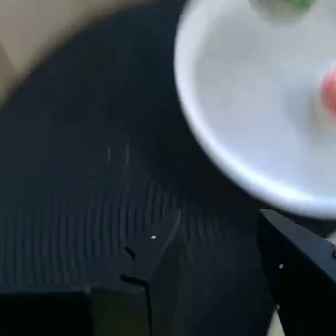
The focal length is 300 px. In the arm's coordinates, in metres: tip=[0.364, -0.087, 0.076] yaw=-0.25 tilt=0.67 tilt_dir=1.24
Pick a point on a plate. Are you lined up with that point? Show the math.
Plate: at (303, 159)
Spot straight below the gripper: (203, 239)
Gap right in the image ~ 0.064 m
Gap up in the image ~ 0.050 m
Image right, in the arm's axes = (cos(yaw), sin(yaw)) = (cos(-0.25), sin(-0.25)) = (0.969, -0.247)
Image up, in the arm's axes = (-sin(yaw), cos(yaw)) = (0.247, 0.969)
Move = gap right * image right + gap up * image up = 0.064 * (0.969, -0.247) + 0.050 * (0.247, 0.969) = (0.074, 0.033) m
Goal = tip + move = (0.364, -0.087) + (0.074, 0.033) = (0.438, -0.054) m
Distance to move = sqrt(0.074**2 + 0.033**2) = 0.081 m
Lined up (within 0.02 m)? 0.081 >= 0.02, so no
